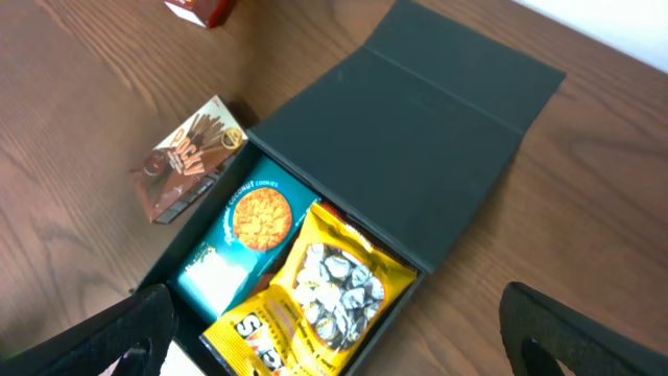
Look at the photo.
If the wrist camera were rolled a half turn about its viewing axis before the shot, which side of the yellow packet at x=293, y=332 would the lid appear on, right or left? left
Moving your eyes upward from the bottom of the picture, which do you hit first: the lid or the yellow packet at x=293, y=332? the yellow packet
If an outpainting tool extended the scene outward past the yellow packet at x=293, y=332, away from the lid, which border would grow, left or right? left
